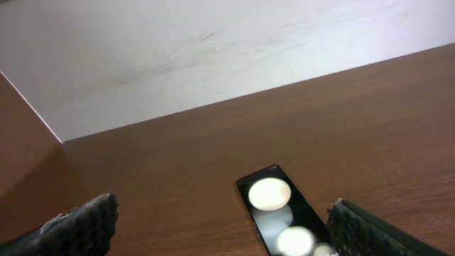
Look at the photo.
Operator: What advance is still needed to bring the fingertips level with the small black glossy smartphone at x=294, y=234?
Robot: roughly 10.9 centimeters
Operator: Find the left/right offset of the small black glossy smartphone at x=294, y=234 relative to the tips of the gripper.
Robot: 7.6 centimeters to the right
